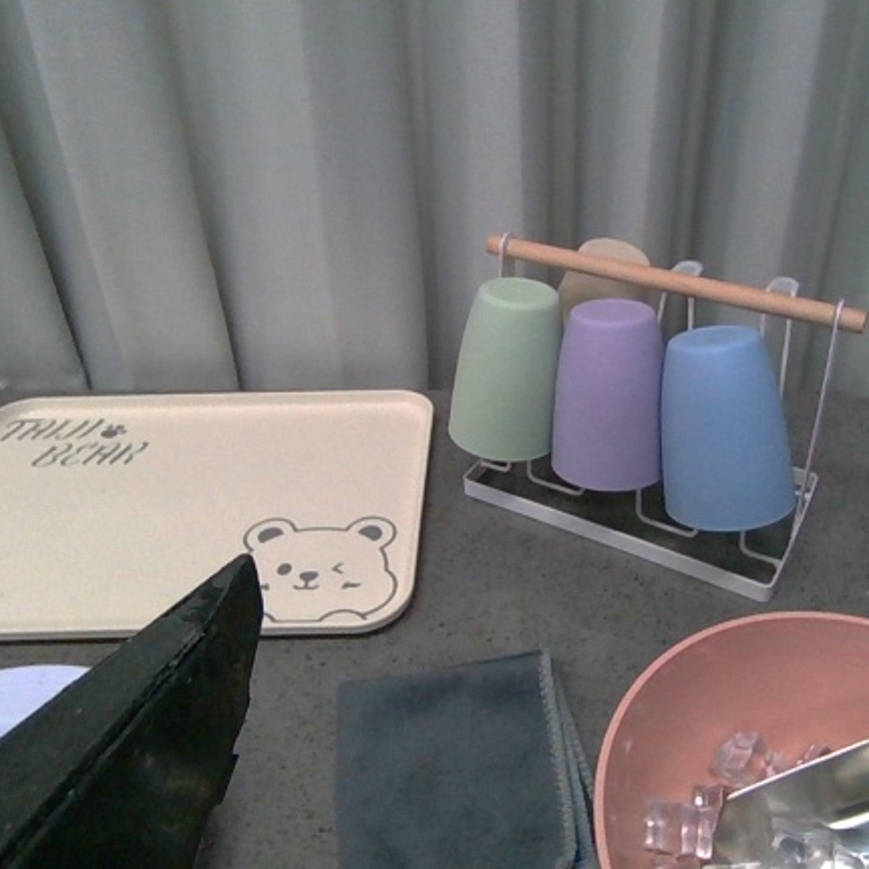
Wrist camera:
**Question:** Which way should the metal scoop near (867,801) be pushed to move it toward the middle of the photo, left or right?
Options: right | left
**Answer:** left

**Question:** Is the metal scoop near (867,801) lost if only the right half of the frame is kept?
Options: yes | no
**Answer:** no

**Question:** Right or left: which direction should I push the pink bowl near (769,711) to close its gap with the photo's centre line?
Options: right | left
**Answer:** left

